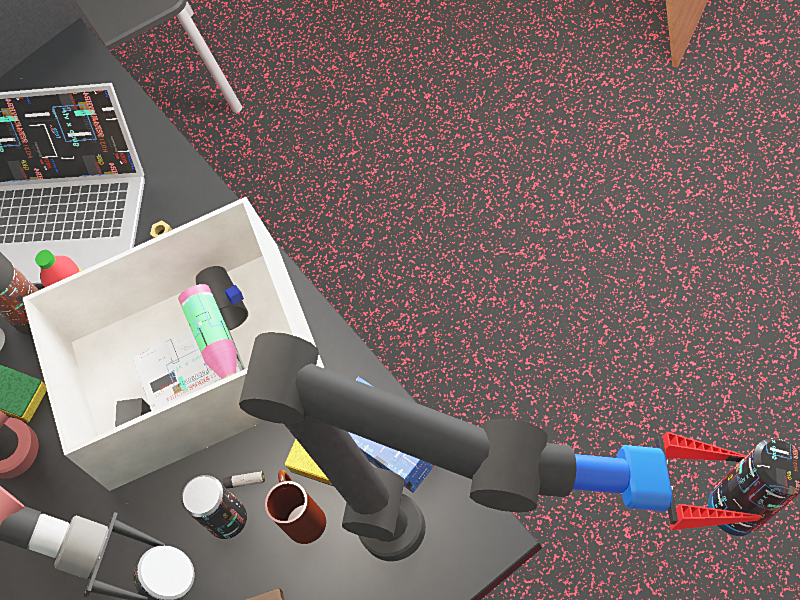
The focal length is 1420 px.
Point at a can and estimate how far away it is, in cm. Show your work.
Pixel: (163, 574)
Endpoints: (134, 573), (193, 573)
Apparent size = 193 - 134 = 59 px
Actual size ~ 8.6 cm
Distance from the camera = focal length * actual size / apparent size = 1420 * 8.6 / 59 = 207.0 cm
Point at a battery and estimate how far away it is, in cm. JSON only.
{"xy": [243, 480], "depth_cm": 224.4}
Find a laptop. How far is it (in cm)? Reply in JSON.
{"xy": [66, 177], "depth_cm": 259.1}
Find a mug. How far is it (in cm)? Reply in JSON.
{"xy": [290, 506], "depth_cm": 220.0}
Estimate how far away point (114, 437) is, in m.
2.17
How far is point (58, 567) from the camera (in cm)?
203.6
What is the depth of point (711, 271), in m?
3.26
